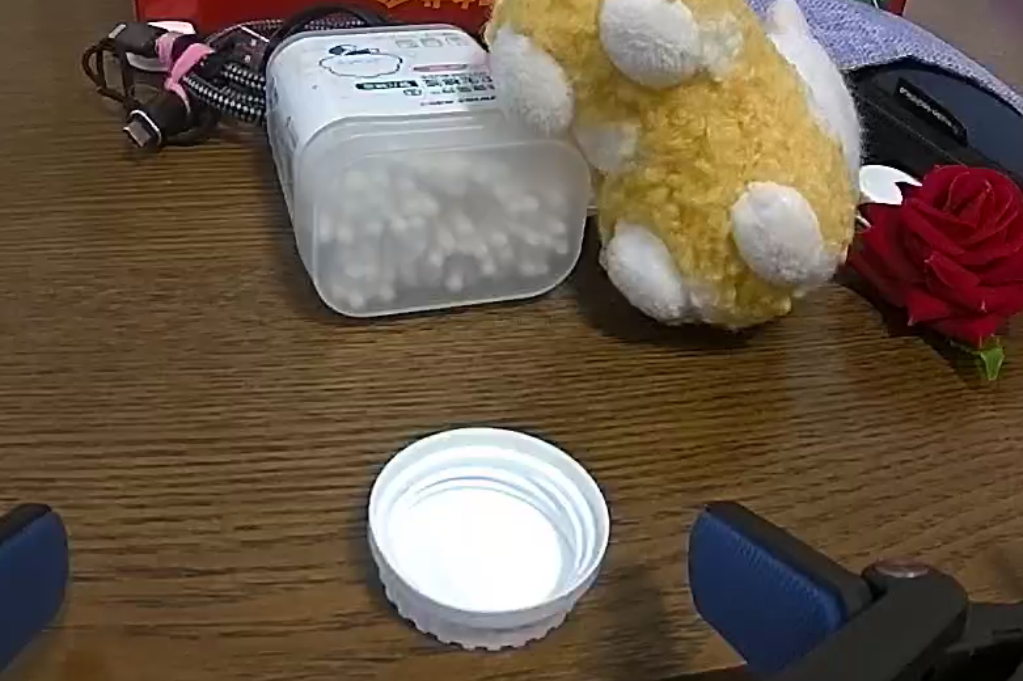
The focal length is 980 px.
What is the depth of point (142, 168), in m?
0.287
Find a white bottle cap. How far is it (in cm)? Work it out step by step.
Location: (486, 525)
Opposite edges: (370, 538), (608, 538)
Span in pixels = 608 − 370 = 238 px
Actual span ≈ 4.1 cm
Distance from the camera = focal length × actual span / span in pixels = 980 × 4.1 / 238 = 16.9 cm
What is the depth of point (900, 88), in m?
0.280
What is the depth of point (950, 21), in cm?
46.2
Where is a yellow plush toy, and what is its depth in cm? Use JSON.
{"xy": [711, 123], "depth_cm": 19.6}
